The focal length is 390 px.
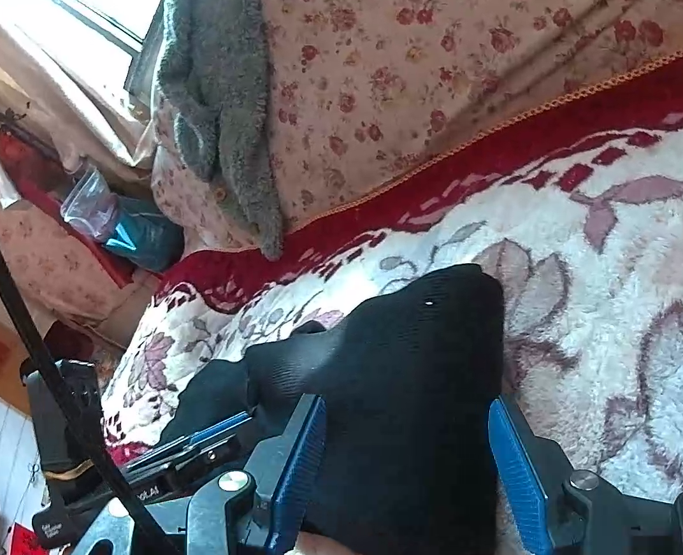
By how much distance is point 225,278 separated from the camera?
768 millimetres

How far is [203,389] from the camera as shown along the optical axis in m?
0.384

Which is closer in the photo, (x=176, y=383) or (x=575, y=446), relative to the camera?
(x=575, y=446)

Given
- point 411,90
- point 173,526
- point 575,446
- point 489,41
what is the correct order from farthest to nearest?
point 411,90 → point 489,41 → point 575,446 → point 173,526

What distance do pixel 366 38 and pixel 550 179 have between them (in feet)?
1.018

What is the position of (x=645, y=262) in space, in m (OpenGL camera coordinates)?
(0.133, 0.009, -0.137)

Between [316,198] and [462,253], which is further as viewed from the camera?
[316,198]

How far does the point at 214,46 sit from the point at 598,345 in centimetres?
66.5

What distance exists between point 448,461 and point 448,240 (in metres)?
0.184

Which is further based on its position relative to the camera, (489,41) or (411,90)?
(411,90)

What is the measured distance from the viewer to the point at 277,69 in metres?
0.535

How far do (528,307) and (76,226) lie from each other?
1.226 metres

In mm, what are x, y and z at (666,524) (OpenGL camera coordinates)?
(67, -52, -49)

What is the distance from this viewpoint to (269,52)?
0.525 metres

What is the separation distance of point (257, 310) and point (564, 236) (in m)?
0.449

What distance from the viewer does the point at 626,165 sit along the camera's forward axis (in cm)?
18.6

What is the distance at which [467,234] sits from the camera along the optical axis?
256mm

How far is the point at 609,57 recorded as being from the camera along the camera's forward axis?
0.810ft

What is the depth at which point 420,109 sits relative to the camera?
0.401m

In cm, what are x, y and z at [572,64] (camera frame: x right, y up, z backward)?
(19.9, 20.1, -27.4)

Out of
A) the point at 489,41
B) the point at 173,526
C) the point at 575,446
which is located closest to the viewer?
the point at 173,526

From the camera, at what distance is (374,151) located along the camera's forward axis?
47.2 cm

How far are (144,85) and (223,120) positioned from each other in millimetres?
797
